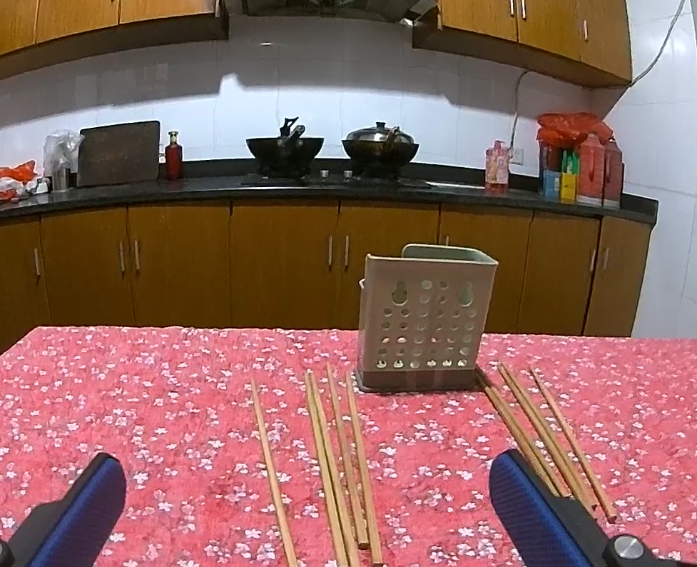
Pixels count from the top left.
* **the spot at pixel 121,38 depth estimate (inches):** 61.0
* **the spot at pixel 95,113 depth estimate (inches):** 69.9
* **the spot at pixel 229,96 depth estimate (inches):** 74.0
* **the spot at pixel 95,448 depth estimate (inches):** 12.1
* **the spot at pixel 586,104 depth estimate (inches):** 84.8
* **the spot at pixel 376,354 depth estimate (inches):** 17.2
